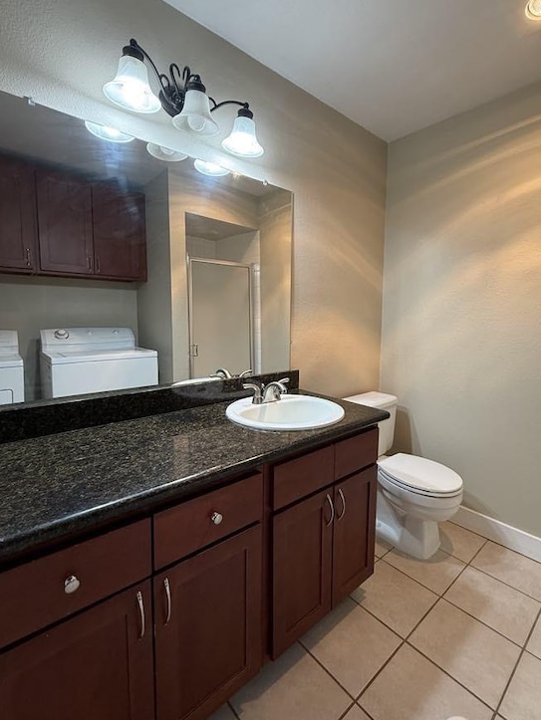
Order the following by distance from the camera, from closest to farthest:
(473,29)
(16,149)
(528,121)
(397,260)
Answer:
(16,149) → (473,29) → (528,121) → (397,260)

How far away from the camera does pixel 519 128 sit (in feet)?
5.42

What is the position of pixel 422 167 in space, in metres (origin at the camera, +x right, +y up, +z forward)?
(0.97, 1.22, 2.05)

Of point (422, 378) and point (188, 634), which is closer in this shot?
point (188, 634)

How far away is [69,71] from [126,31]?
29 centimetres

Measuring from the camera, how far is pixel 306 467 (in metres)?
1.17

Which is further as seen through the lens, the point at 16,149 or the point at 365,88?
the point at 365,88

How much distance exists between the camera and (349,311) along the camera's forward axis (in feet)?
7.03

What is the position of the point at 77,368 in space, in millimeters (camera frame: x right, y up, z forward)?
(-693, -28, 1258)

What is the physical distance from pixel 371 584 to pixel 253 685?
70 centimetres

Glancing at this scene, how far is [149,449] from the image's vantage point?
1052mm

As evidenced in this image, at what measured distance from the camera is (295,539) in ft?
3.87

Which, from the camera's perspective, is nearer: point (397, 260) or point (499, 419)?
point (499, 419)

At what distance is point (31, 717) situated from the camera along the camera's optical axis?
73 centimetres

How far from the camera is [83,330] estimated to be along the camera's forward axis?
129 centimetres

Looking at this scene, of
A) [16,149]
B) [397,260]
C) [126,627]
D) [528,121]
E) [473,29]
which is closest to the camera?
[126,627]

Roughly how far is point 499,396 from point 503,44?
5.52ft

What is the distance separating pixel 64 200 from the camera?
1201 millimetres

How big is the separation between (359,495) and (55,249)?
1462 mm

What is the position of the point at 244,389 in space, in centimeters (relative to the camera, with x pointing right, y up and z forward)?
(-12, -14, 167)

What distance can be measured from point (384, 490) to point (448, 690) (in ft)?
2.61

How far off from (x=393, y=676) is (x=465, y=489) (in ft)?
3.82

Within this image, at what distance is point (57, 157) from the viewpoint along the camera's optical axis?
3.81 feet
